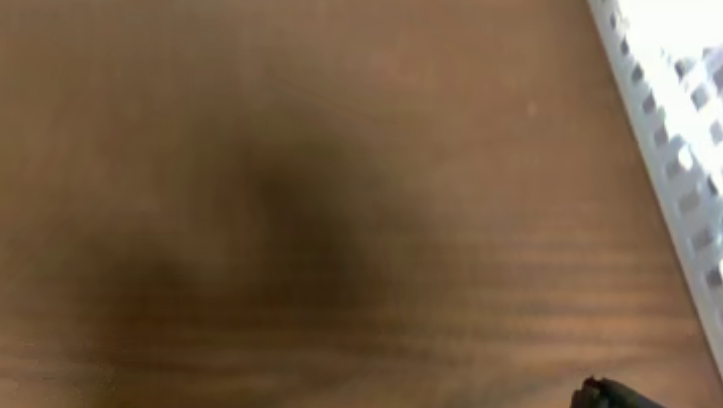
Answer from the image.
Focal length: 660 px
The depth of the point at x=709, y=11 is 0.216 meters.
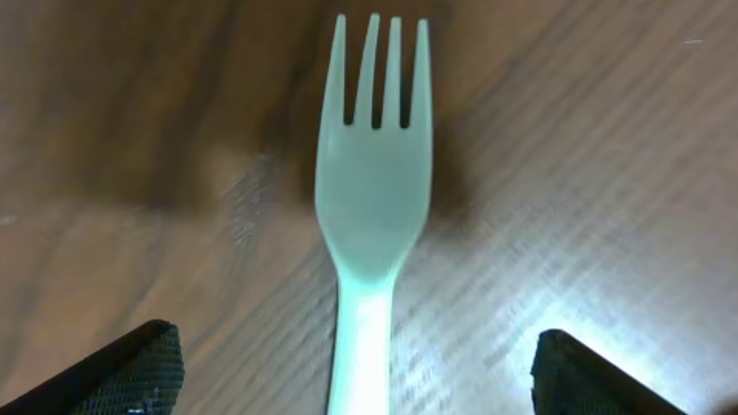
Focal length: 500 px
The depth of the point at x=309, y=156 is 0.116 meters.
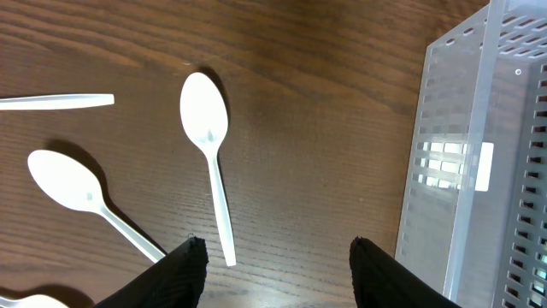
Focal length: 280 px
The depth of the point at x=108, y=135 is 0.234 meters.
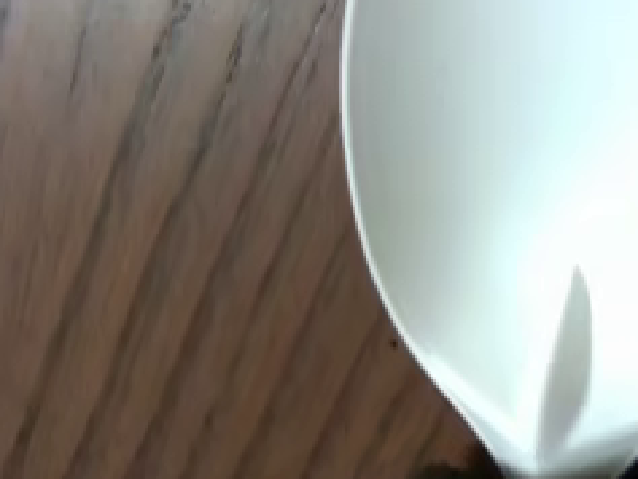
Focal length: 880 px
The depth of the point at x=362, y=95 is 0.086 meters.
